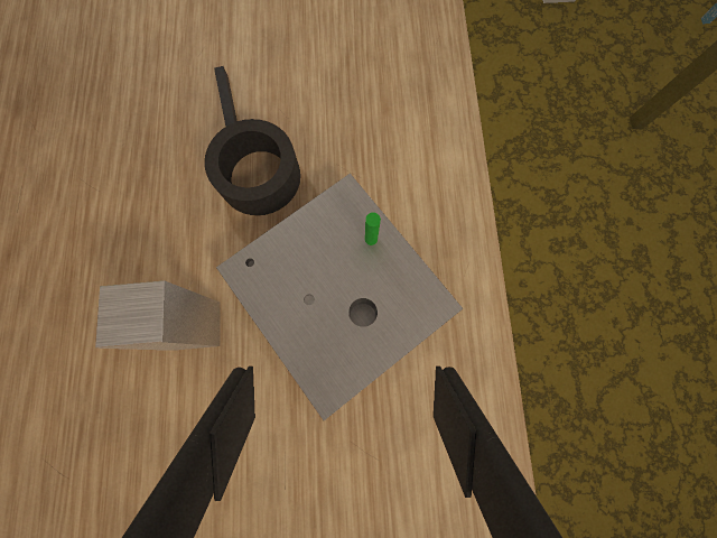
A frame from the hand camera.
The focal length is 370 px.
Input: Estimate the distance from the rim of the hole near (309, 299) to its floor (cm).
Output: approx. 0.5 cm
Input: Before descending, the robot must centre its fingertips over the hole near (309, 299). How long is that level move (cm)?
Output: approx. 8.8 cm
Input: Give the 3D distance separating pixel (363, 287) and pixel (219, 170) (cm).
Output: approx. 22.5 cm
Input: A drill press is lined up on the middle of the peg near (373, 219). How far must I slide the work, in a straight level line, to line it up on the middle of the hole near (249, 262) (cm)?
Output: approx. 13.9 cm
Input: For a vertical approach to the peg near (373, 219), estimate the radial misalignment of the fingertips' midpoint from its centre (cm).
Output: approx. 14.2 cm
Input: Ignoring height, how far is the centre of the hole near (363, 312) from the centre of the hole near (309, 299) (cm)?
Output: approx. 6.1 cm
